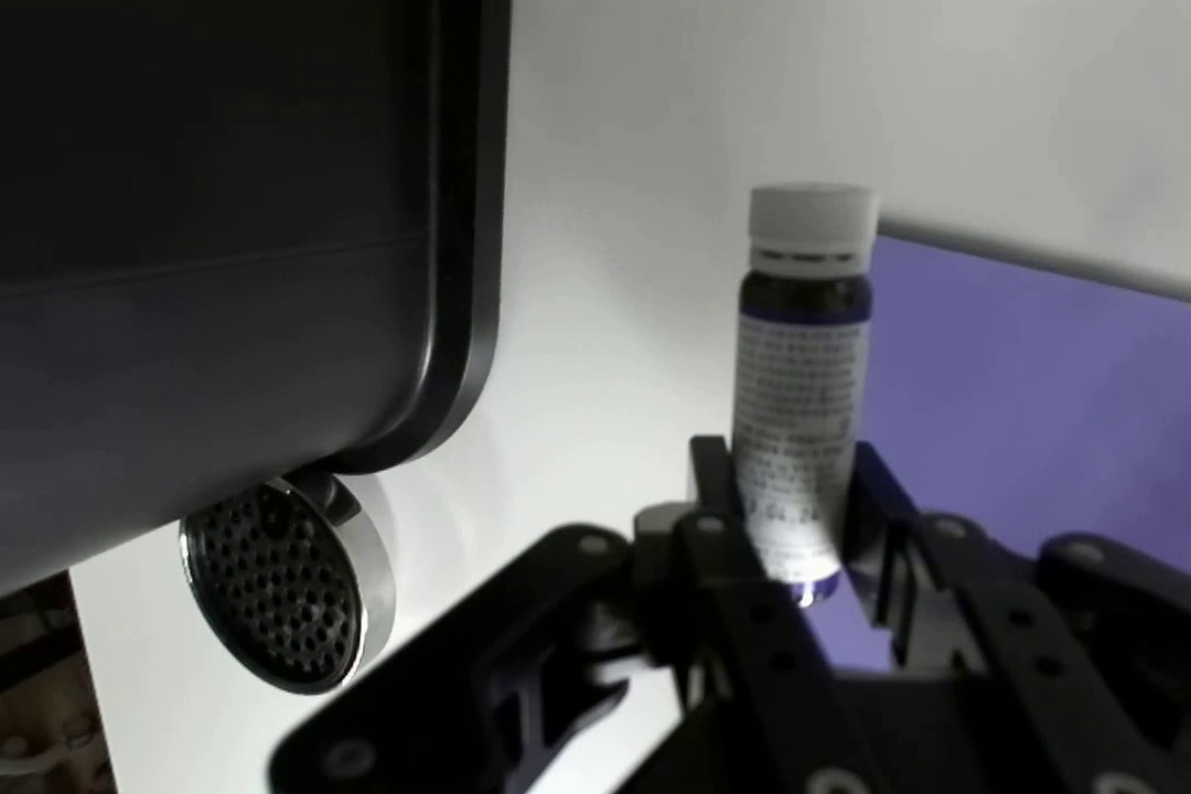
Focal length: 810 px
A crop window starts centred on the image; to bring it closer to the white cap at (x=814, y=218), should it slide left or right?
right

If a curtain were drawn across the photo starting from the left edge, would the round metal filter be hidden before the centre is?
yes

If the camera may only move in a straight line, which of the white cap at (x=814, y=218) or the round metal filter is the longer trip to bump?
the round metal filter

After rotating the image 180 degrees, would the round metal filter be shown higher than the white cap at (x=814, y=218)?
yes

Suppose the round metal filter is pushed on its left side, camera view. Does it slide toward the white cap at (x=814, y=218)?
yes

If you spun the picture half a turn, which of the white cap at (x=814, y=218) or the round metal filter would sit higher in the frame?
the round metal filter

